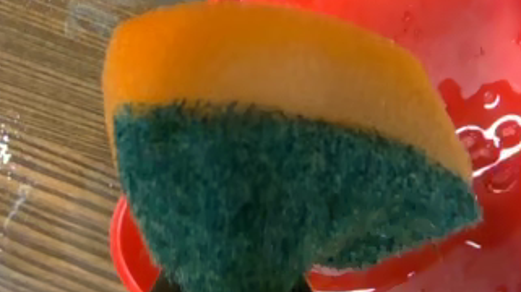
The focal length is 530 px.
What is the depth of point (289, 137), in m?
0.063
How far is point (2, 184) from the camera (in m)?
0.233
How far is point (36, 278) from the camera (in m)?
0.247
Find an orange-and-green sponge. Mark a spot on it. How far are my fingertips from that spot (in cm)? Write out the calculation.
Where the fingertips would meet: pixel (230, 257), depth ≈ 9.5 cm
Orange-and-green sponge: pixel (281, 151), depth ≈ 6.3 cm
Forward = object depth - fingertip depth = 6.3 - 9.5 = -3.2 cm
Right of the fingertips ≈ 0.6 cm
Down from the fingertips ≈ -2.4 cm
Total distance = √(forward² + right² + down²) = √((-3.2)² + 0.6² + (-2.4)²) = 4.0 cm
